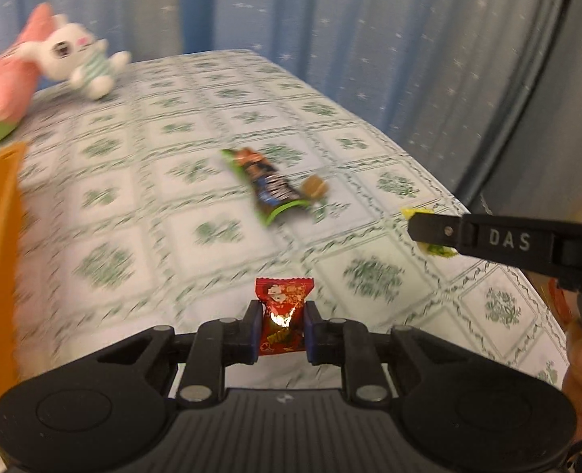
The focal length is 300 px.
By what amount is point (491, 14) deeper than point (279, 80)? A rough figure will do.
16 cm
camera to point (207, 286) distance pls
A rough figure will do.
21 cm
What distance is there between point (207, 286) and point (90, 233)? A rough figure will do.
12 cm
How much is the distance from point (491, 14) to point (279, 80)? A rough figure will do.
87 cm
